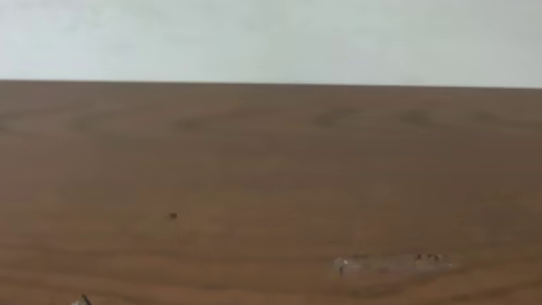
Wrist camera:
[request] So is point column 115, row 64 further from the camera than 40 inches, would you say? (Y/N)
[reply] N
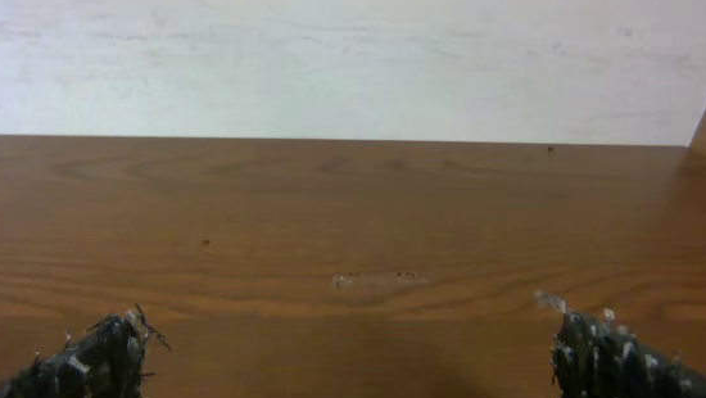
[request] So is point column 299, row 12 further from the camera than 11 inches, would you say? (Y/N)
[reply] Y
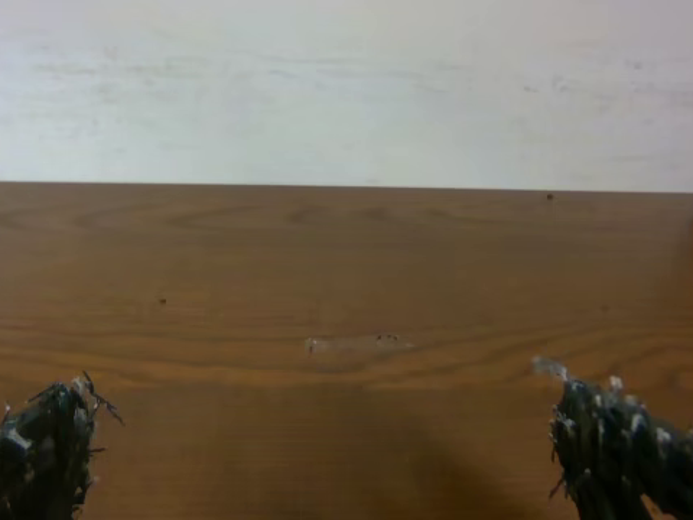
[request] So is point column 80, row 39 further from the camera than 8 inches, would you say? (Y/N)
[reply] Y
